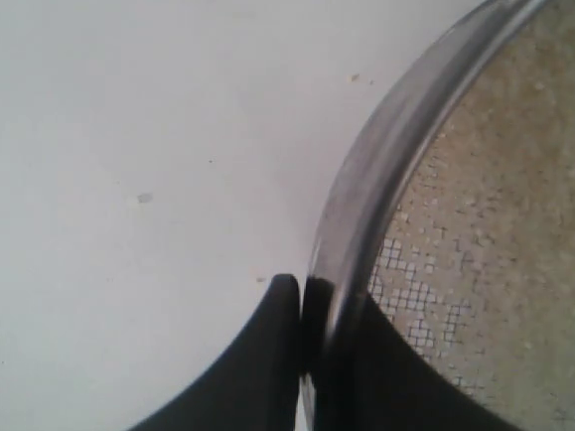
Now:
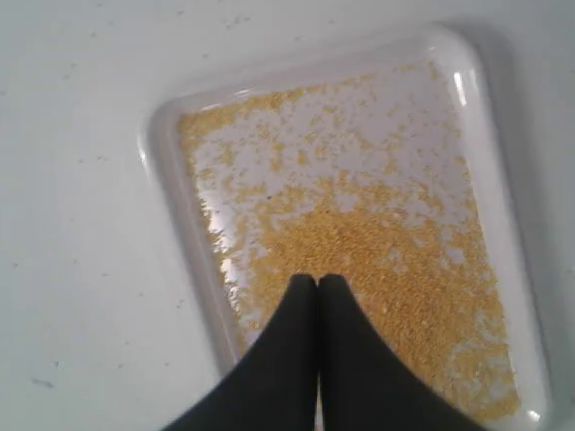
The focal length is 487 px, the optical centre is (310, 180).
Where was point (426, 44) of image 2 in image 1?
out of view
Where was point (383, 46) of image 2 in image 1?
out of view
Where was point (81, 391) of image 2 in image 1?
out of view
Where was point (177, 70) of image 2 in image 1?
out of view
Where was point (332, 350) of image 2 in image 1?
on the gripper
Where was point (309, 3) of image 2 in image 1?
out of view
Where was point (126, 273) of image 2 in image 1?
out of view
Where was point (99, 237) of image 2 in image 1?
out of view
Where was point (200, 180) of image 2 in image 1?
out of view
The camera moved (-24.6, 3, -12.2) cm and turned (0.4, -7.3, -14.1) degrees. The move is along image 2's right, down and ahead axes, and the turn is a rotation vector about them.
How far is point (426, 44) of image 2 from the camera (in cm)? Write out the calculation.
Match in image 1: out of view, so can't triangulate
Depth ≈ 27.3 cm
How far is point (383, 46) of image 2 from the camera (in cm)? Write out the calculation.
Match in image 1: out of view, so can't triangulate
Depth ≈ 27.4 cm
